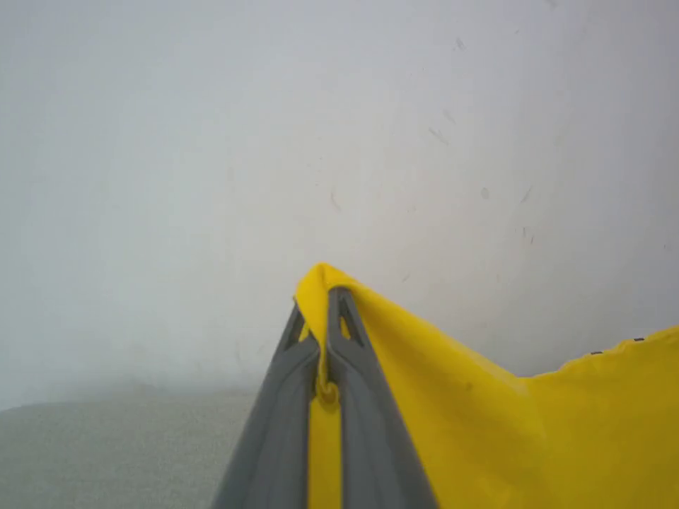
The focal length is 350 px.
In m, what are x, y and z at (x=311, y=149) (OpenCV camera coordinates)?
(-0.033, -0.123, 0.407)

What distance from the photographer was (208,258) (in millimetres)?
453

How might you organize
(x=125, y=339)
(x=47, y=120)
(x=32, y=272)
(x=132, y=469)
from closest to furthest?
(x=132, y=469) → (x=47, y=120) → (x=32, y=272) → (x=125, y=339)

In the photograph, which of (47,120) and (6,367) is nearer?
(47,120)

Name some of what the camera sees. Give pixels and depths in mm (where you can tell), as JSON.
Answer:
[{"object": "table", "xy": [98, 446], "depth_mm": 324}, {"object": "T-shirt", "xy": [593, 424]}]

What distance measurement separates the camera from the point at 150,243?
0.435 m

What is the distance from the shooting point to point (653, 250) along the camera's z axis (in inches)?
20.64

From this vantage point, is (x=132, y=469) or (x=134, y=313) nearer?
(x=132, y=469)

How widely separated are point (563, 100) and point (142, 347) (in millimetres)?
645

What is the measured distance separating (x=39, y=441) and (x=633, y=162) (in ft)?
2.477

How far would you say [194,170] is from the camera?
402 mm

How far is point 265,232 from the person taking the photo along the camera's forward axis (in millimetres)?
445

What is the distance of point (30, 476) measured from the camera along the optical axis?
288 mm

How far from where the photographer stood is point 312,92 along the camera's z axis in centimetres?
38.2

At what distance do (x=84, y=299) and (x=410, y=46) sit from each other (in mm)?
516

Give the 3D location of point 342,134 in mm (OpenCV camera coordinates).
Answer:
(4, -139, 404)

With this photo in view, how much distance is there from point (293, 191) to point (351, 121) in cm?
10.7

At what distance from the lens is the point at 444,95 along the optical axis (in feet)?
1.310
